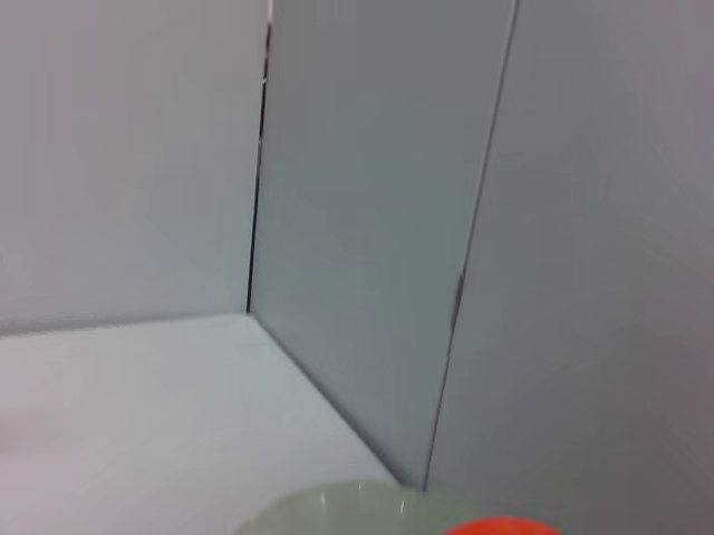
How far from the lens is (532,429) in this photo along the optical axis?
476 mm

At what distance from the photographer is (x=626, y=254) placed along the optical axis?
1.314 feet

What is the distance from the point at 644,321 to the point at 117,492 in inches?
16.60

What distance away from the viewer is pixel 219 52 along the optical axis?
764 millimetres

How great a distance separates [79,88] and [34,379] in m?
0.302

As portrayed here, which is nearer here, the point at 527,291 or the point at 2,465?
the point at 527,291

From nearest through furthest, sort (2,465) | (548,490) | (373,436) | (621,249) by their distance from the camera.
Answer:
(621,249), (548,490), (2,465), (373,436)

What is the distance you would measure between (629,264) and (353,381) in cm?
35.5

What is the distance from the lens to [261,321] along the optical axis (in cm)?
88.0

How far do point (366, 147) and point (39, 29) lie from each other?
347 mm

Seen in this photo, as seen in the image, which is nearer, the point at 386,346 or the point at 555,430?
the point at 555,430

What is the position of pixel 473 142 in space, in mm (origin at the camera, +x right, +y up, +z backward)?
(82, 96, -509)

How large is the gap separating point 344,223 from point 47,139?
326mm

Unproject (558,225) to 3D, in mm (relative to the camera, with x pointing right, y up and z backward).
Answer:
(127, 29, -443)

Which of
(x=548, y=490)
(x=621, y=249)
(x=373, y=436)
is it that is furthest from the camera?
(x=373, y=436)

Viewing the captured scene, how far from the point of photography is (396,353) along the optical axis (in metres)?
0.620

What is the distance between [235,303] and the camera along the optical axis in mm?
898

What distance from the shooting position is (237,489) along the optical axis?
573mm

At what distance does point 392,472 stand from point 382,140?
12.12 inches

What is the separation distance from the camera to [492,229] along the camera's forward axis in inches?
19.54

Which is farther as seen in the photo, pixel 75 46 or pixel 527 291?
pixel 75 46

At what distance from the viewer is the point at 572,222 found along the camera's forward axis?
1.420ft

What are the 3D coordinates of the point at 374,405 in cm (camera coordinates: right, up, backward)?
(0.9, -13.3, -65.9)
